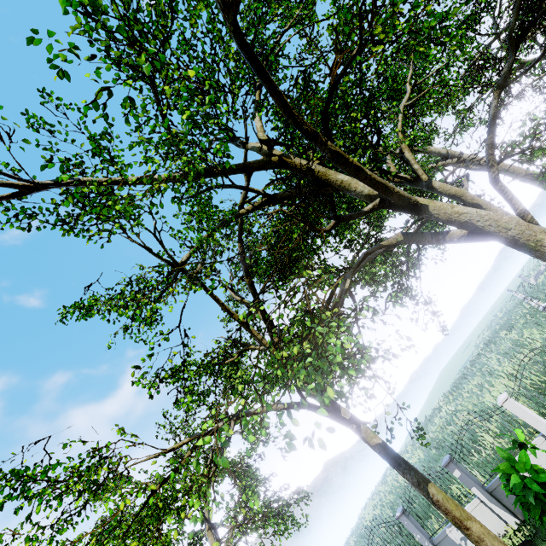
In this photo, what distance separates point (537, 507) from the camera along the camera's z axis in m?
6.91

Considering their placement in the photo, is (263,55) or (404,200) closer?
(404,200)

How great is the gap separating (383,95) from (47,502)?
1579 cm

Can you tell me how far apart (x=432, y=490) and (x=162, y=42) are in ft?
52.4

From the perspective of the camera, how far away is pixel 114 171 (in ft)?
23.6

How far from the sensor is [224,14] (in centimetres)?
435

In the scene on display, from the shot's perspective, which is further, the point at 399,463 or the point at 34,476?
the point at 399,463

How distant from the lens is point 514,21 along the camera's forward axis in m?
7.42

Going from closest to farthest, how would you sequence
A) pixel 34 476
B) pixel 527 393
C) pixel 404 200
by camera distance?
pixel 404 200 → pixel 34 476 → pixel 527 393

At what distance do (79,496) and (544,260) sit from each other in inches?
463

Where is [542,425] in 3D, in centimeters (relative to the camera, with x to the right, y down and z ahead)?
(873, 494, 886)

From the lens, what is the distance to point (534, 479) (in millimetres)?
6918

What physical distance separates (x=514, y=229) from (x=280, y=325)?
16.2 ft

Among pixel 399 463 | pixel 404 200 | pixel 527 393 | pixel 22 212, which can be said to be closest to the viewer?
pixel 404 200

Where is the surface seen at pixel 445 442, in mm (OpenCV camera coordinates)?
(12973, 12716, 20500)

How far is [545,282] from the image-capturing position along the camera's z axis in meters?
29.4

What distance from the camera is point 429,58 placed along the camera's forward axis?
7227mm

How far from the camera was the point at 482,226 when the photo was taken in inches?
218

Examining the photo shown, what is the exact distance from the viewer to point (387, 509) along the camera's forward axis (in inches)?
920

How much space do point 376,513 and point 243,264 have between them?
3117 centimetres

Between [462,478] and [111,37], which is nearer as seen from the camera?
[111,37]

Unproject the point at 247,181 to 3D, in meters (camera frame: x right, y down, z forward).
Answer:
(-1.08, -3.92, 11.66)

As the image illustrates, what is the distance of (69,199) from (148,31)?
4.91m
